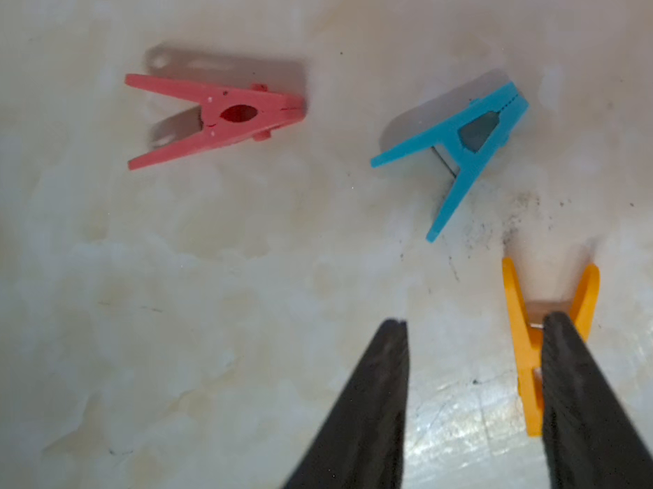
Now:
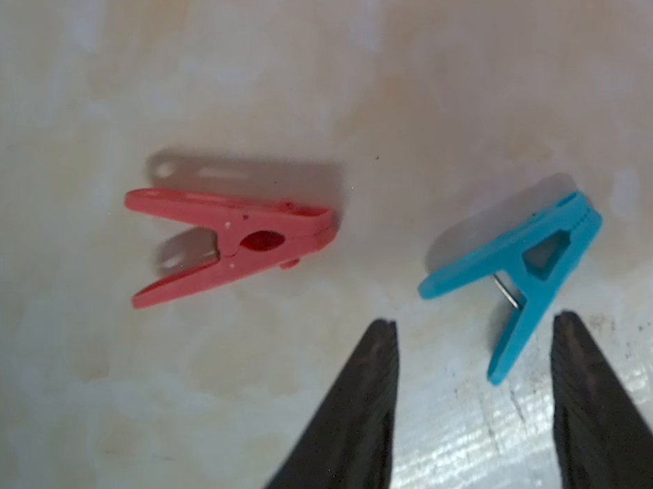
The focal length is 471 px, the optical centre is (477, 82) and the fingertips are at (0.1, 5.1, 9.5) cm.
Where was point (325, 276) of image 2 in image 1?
[294, 154]
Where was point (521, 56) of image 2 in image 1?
out of view
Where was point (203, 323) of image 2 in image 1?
[188, 193]
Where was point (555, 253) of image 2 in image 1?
[487, 132]
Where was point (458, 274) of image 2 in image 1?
[402, 146]
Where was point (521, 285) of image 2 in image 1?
[455, 156]
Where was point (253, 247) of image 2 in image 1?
[231, 119]
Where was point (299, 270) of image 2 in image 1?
[271, 146]
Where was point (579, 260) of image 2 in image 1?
[506, 138]
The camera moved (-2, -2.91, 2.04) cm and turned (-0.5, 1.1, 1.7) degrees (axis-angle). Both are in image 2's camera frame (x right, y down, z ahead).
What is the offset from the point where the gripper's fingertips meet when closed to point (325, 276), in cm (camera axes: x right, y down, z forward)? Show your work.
Match in image 1: (294, 154)
Lens distortion: small
Without the rotation = (294, 154) rotated by (0.5, -1.1, -1.7) degrees = (286, 156)
Disparity in y = 156 - 276 = -120 px
Pixels from centre = 156 - 82 = 74 px
Depth = (focal length × move down - pixels from centre × move ahead) / disparity = (471 × (-2.91) - 74 × 2.04) / (-120) = (-1370.61 - 150.96) / (-120) = -1521.57 / (-120) = 12.7 cm
Right of the camera ≈ -4.1 cm
Down from the camera ≈ 4.9 cm
From the fingertips = (right, down, depth) - fingertips = (-4.1, 4.9, 12.7) - (0.1, 5.1, 9.5) = (-4.2, -0.2, 3.2) cm
If I closed now, would that point be between the fingertips? no
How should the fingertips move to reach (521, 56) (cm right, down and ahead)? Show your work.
Match in image 1: out of view, so can't triangulate
Depth by eye ≈ 13.4 cm
Right of the camera = (x - centre x) × depth / focal length = (521 - 477) × 13.4 / 471 = 1.3 cm
Down from the camera = (y - centre y) × depth / focal length = (56 - 82) × 13.4 / 471 = -0.7 cm
From the fingertips = (right, down, depth) - fingertips = (1.3, -0.7, 13.4) - (0.1, 5.1, 9.5) = (1.2, -5.8, 3.9) cm
If I closed now, would that point be between the fingertips? no
